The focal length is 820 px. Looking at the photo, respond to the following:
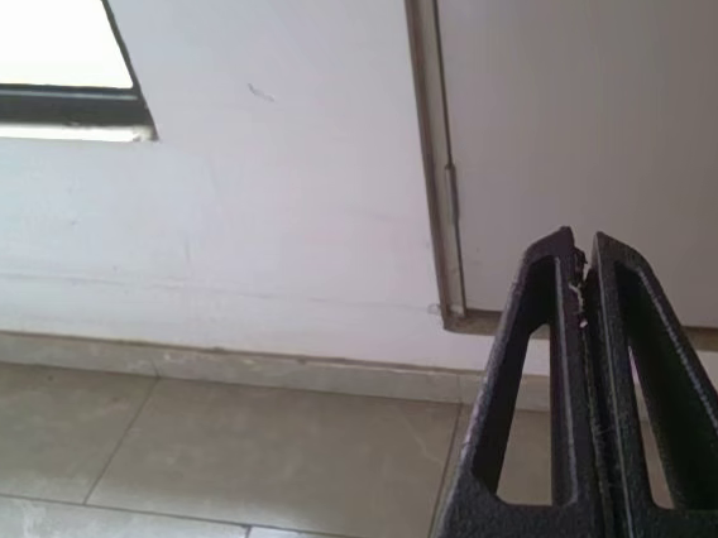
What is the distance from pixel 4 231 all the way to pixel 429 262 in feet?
2.445

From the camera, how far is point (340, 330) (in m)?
1.480

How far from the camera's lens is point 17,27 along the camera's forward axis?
1.334 metres

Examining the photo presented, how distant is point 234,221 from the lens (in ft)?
4.482

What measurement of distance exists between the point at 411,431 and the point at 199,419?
0.395 m

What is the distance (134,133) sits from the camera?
1310 mm

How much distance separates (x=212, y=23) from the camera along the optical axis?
1.136 m

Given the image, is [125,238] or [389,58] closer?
[389,58]

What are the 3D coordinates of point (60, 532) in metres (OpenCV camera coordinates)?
(-0.486, 0.437, 1.453)

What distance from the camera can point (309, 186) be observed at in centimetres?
127.6

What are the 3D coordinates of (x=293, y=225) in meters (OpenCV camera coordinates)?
(-0.097, -0.069, 1.340)

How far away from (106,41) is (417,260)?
1.835 ft

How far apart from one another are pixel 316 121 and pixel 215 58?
155mm

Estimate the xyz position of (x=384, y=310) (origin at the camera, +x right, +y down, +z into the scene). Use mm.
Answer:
(48, 69, 1416)

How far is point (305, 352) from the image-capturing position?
5.057 feet

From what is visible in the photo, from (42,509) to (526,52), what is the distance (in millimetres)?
1106

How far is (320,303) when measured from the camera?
56.98 inches

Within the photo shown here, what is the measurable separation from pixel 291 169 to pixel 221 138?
4.24 inches

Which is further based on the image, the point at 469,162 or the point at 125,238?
the point at 125,238

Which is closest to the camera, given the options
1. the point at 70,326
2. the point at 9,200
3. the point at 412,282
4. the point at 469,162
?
the point at 469,162

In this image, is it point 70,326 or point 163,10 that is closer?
point 163,10

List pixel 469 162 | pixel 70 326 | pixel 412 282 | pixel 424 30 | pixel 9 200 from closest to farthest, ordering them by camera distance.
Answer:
pixel 424 30 < pixel 469 162 < pixel 412 282 < pixel 9 200 < pixel 70 326

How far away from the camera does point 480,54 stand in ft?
3.565
